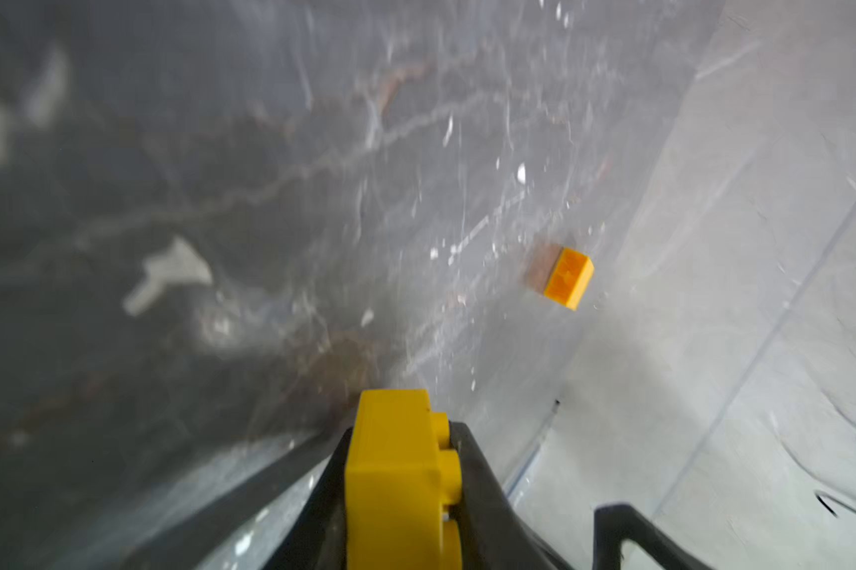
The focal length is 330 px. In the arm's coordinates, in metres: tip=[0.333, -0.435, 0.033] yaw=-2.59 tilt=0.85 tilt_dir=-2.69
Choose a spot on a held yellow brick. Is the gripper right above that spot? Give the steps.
Held yellow brick: at (400, 479)
Spot straight below the gripper: (370, 415)
Error right in the picture ≈ -0.017 m (measured parallel to the ground, though from here the point appears right of the landing spot)
Error up in the picture ≈ 0.027 m (measured parallel to the ground, though from here the point appears below the landing spot)
Picture right, in the arm's axes = (cos(yaw), sin(yaw)) = (cos(-2.59), sin(-2.59)) = (-0.852, -0.524)
Picture up, in the arm's axes = (-sin(yaw), cos(yaw)) = (0.524, -0.852)
Move = error right * picture right + error up * picture up = -0.017 * (-0.852, -0.524) + 0.027 * (0.524, -0.852) = (0.029, -0.014) m
Target = tip + move = (0.333, -0.435) + (0.029, -0.014) = (0.362, -0.449) m
Length of the move = sqrt(0.029^2 + (-0.014)^2) = 0.032 m
Lined up (within 0.02 m)? 0.032 >= 0.02, so no
